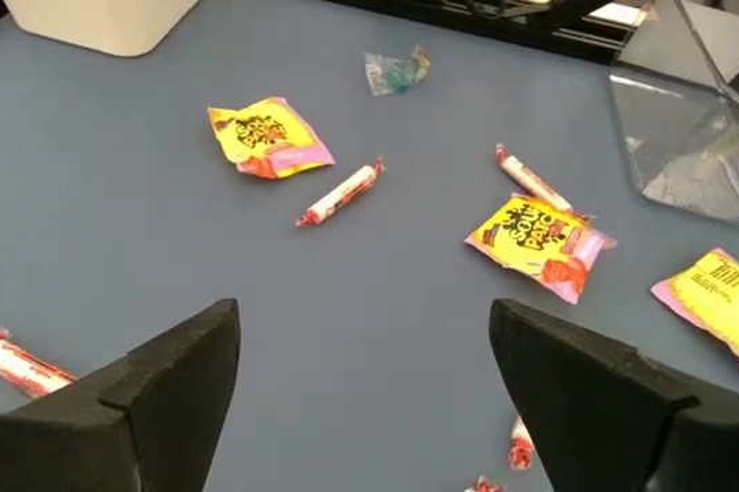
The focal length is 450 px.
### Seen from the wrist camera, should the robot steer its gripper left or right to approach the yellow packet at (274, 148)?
left

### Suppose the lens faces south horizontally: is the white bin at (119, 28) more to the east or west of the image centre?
east

